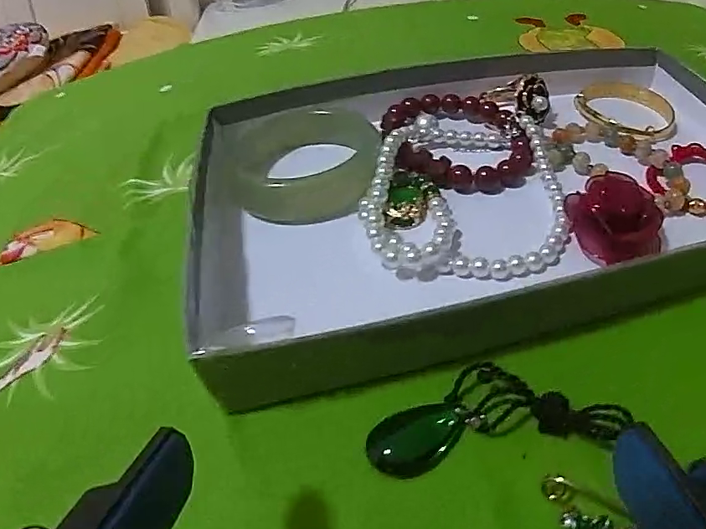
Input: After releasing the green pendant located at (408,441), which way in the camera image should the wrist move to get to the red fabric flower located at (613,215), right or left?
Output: right
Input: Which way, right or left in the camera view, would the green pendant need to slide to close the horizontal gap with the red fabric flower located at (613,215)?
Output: right
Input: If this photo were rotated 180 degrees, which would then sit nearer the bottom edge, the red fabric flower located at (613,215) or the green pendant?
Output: the red fabric flower
